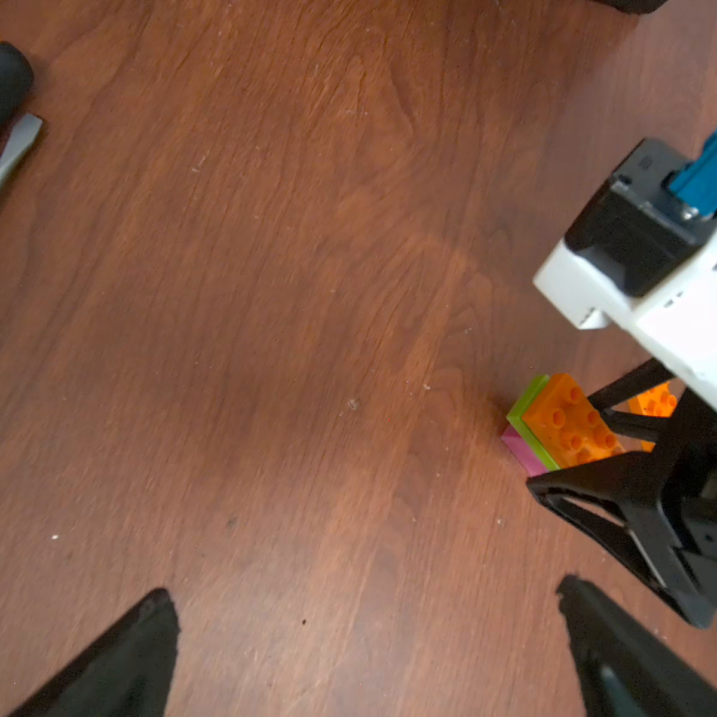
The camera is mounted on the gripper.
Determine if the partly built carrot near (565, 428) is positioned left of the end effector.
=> no
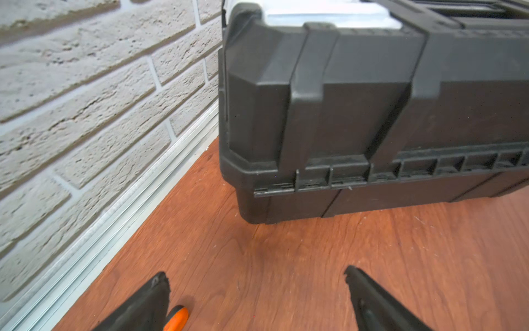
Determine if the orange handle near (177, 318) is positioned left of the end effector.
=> yes
